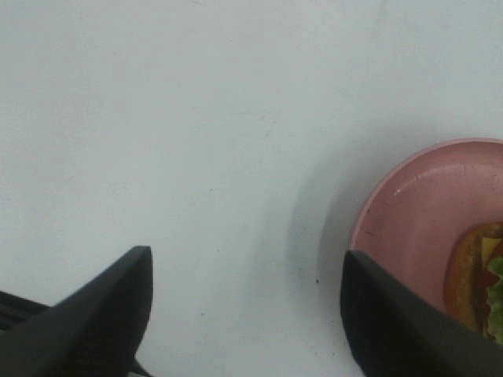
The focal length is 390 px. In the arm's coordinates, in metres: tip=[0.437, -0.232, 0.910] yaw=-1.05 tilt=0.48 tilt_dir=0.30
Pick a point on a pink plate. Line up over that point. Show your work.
Pink plate: at (416, 213)
Where the gripper would land: (220, 240)
Gap right in the image ≈ 0.145 m
Gap up in the image ≈ 0.021 m
Image right, in the arm's axes = (cos(yaw), sin(yaw)) = (cos(-1.05), sin(-1.05)) = (0.498, -0.867)
Image up, in the arm's axes = (-sin(yaw), cos(yaw)) = (0.867, 0.498)
Move = gap right × image right + gap up × image up = 0.145 × (0.498, -0.867) + 0.021 × (0.867, 0.498) = (0.090, -0.115) m
Goal = tip + move = (0.437, -0.232) + (0.090, -0.115) = (0.527, -0.347) m
Length of the move = √(0.090² + (-0.115)²) = 0.146 m
Lined up before moving (within 0.02 m)? 0.146 ≥ 0.02, so no
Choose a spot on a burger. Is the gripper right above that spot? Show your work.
Burger: at (480, 277)
Where the gripper would land: (220, 240)
Gap right in the image ≈ 0.157 m
Gap up in the image ≈ -0.018 m
Image right, in the arm's axes = (cos(yaw), sin(yaw)) = (cos(-1.05), sin(-1.05)) = (0.498, -0.867)
Image up, in the arm's axes = (-sin(yaw), cos(yaw)) = (0.867, 0.498)
Move = gap right × image right + gap up × image up = 0.157 × (0.498, -0.867) + (-0.018) × (0.867, 0.498) = (0.063, -0.145) m
Goal = tip + move = (0.437, -0.232) + (0.063, -0.145) = (0.500, -0.377) m
Length of the move = √(0.063² + (-0.145)²) = 0.158 m
Lined up (within 0.02 m)? 0.158 ≥ 0.02, so no
